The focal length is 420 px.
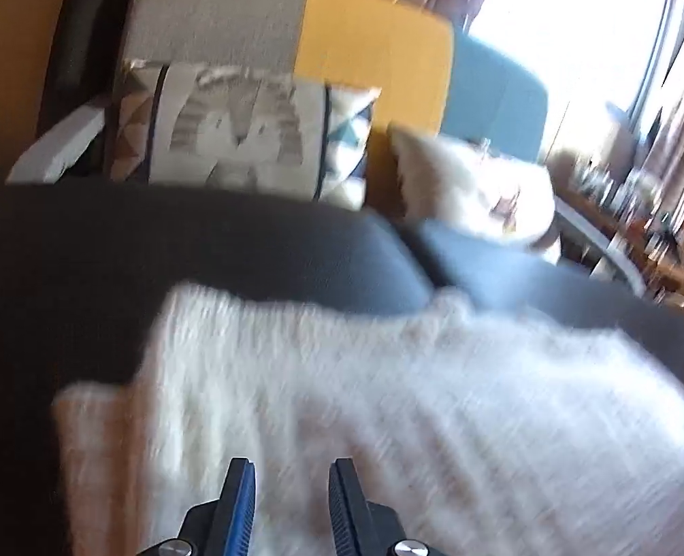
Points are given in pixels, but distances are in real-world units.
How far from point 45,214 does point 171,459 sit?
0.284 m

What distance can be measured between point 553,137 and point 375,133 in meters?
0.940

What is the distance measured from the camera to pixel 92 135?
2.011ft

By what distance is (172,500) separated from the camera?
4.26 inches

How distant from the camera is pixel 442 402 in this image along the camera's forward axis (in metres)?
0.181

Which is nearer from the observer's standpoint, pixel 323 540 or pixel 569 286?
pixel 323 540

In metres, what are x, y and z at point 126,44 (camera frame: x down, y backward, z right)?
(-0.523, -0.708, -0.422)

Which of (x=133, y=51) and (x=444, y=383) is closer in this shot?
(x=444, y=383)

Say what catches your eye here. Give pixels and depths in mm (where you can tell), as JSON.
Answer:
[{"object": "fluffy white knit garment", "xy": [401, 427], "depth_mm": 163}, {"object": "bright window", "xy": [570, 5]}]

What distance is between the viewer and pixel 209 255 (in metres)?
0.300

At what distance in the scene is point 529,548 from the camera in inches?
4.58

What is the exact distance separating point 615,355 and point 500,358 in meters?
0.161

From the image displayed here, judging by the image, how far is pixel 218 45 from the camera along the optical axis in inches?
30.41

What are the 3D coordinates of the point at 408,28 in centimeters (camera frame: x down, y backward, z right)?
(-61.6, -89.0, 17.6)

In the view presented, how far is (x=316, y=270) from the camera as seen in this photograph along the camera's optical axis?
0.323 meters

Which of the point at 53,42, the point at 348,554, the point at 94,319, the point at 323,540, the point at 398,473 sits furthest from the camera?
the point at 53,42

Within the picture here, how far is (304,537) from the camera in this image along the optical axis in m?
0.114

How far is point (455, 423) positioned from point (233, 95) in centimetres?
74.3
